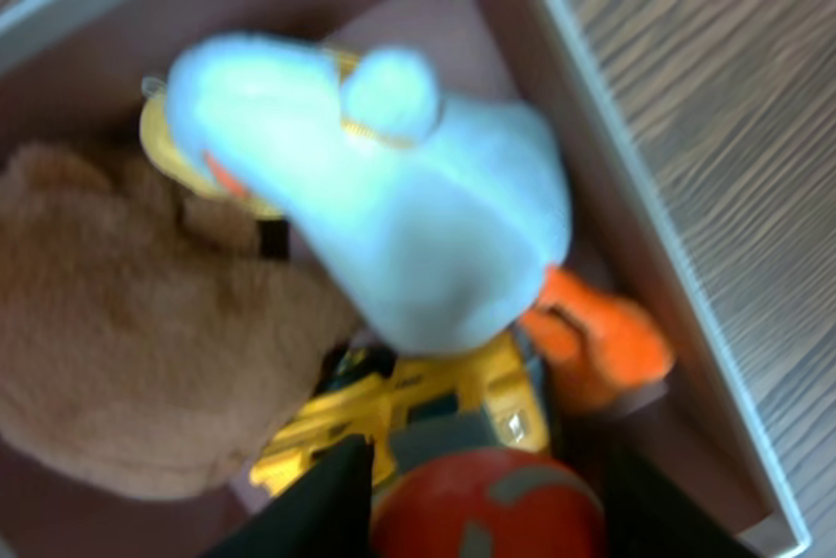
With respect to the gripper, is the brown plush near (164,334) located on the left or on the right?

left

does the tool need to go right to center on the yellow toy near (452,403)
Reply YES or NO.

NO

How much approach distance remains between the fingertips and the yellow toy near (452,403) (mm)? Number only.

51

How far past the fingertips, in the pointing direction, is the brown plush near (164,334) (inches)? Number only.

1.5

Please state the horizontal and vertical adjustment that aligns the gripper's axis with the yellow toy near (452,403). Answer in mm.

12 to the left, 29 down

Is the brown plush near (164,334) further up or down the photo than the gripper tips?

up

